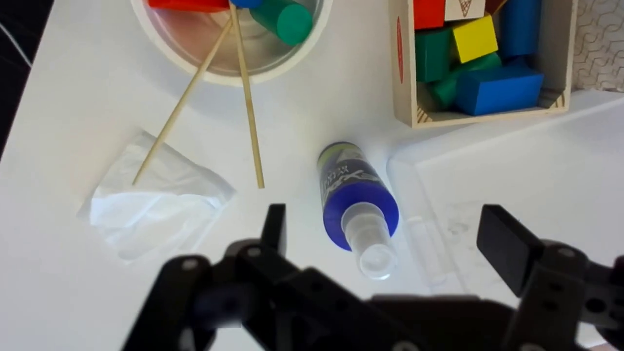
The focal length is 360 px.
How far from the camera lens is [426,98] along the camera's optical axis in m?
0.346

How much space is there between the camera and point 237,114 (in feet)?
1.141

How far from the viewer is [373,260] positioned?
0.661ft

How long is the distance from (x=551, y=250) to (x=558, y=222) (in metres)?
0.329

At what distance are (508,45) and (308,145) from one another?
207mm

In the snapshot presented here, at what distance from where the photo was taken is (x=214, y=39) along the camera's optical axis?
31.3cm

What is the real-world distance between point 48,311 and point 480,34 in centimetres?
53.3

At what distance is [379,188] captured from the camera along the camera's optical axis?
0.249m

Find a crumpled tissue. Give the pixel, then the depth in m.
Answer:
(156, 195), 0.348 m

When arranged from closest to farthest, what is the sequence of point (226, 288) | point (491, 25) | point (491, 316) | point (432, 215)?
point (491, 316) → point (226, 288) → point (491, 25) → point (432, 215)

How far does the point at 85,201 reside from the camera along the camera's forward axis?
361 millimetres

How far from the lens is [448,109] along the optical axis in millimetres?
344

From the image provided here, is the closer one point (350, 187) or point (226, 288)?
point (226, 288)

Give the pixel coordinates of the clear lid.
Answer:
[370, 239]

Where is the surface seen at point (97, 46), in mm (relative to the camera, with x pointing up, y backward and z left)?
(119, -326, 198)

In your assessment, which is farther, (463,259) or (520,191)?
(520,191)

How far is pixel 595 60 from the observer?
0.318 metres

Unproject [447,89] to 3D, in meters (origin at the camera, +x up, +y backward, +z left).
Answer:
(0.081, -0.331, -0.123)

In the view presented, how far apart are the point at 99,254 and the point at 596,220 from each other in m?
0.541
